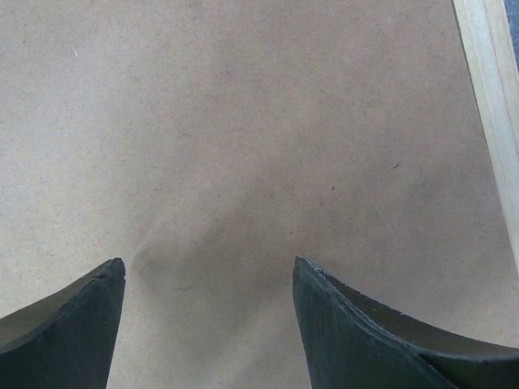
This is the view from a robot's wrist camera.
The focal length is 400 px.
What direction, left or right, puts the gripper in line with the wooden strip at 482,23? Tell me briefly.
I'd say right.
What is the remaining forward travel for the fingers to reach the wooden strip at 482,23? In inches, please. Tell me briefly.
2.4 in along the approach axis.
